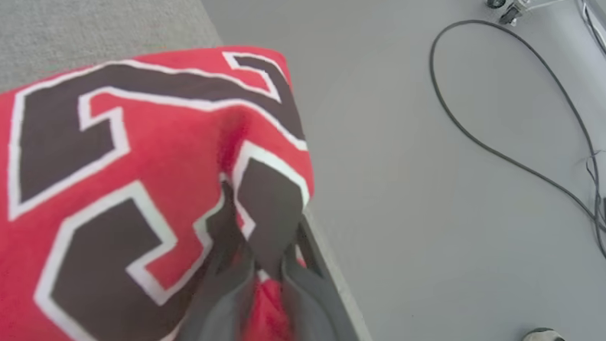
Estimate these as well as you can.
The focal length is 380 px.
- The point at 1,60 or the point at 491,93, which one's closer? Format: JSON
- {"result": "point at 1,60"}
- Give the depth of the point at 526,164 relative to the camera. Report lengths in centimeters. Format: JSON
- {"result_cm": 63.9}
- Distance, the point at 491,93 to the point at 1,60? Report lengths in centimeters. Format: JSON
- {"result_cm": 69.5}
- The point at 399,309 or the point at 350,34, which one's closer? Format: JSON
- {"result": "point at 399,309"}
